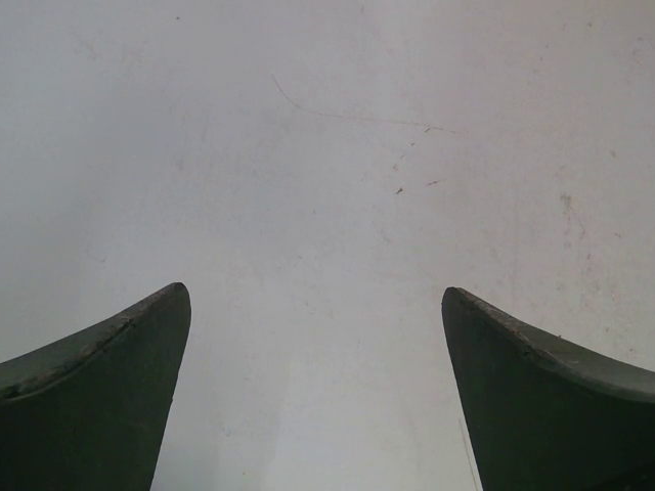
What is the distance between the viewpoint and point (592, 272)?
37.7 centimetres

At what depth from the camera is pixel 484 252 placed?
0.365m

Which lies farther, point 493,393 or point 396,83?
point 396,83

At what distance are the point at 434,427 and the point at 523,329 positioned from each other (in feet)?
0.842

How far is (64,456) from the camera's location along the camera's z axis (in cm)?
7.7

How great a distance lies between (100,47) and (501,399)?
38.5 centimetres

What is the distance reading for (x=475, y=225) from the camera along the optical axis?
36.9cm

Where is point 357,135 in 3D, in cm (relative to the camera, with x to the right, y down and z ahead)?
(2.5, -9.2, 36.8)

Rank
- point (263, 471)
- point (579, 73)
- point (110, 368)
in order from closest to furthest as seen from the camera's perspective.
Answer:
point (110, 368)
point (263, 471)
point (579, 73)

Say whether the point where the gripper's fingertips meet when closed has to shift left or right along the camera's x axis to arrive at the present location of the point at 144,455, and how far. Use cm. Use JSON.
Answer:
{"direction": "left", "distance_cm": 4.2}

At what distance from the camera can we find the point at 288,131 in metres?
0.359

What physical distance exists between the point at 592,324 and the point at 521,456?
32.9cm

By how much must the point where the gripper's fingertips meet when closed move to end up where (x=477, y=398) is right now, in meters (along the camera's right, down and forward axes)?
(0.045, 0.023, -0.032)

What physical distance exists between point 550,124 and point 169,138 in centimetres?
33.2

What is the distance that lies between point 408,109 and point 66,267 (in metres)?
0.299

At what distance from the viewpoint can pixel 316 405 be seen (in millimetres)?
320

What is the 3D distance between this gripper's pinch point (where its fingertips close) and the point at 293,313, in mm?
186

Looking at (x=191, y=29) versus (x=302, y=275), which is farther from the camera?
(x=191, y=29)

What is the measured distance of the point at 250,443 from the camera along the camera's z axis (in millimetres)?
308

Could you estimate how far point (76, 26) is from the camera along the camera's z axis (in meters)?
0.349

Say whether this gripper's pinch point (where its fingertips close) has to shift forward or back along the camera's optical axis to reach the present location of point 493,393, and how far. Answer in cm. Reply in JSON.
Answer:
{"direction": "back", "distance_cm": 4.2}

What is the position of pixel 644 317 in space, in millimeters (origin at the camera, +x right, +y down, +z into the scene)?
(270, 62, 377)

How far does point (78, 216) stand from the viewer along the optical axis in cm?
32.0

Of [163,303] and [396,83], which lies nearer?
[163,303]

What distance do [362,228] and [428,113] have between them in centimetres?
12.1

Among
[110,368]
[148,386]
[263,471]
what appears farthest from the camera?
[263,471]

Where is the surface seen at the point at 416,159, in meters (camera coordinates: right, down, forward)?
(0.074, -0.073, 0.372)
